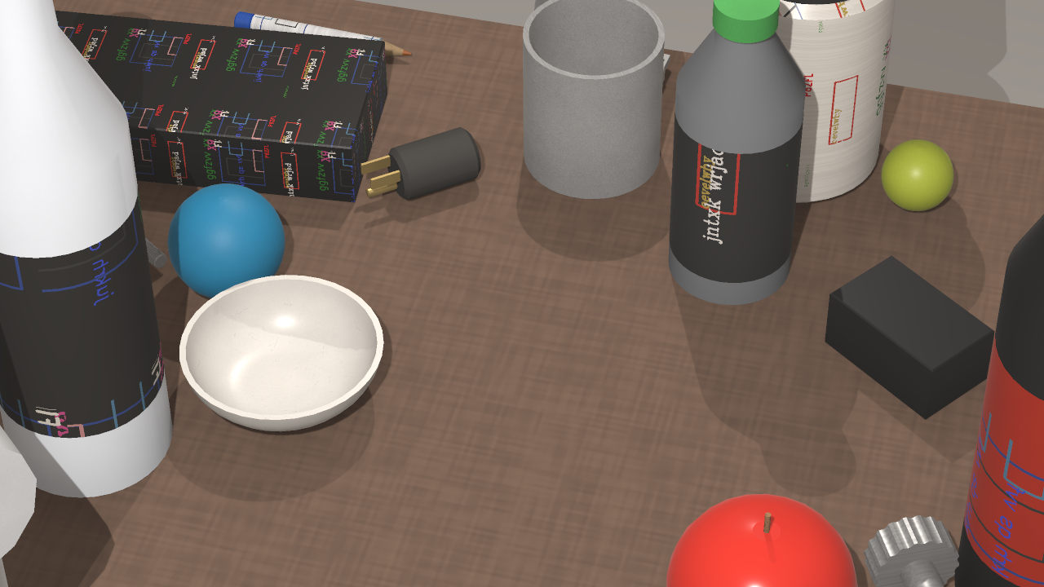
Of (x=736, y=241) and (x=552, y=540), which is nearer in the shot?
(x=552, y=540)

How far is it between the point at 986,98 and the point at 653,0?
33.9cm

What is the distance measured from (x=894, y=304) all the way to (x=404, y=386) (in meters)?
0.234

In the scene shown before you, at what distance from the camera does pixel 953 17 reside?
252.4 centimetres

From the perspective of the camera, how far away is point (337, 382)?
1.239 m

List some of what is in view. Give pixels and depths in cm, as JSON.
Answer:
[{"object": "block", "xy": [909, 337], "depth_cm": 121.7}, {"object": "mug", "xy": [592, 112], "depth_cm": 129.7}]

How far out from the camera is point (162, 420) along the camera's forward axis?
1199 mm

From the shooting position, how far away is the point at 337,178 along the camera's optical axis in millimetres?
1325

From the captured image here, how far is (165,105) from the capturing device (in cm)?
133.4

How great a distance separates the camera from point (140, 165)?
1.340 meters

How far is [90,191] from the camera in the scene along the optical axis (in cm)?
107.6

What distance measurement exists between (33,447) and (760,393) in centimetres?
33.8

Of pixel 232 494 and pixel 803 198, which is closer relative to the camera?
pixel 232 494

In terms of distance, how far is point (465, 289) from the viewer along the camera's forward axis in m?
1.290

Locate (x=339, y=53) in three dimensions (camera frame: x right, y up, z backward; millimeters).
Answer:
(-95, 125, -1363)

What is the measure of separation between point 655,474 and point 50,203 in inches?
12.20

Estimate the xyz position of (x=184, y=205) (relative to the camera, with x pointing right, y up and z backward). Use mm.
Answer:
(-162, 43, -1262)
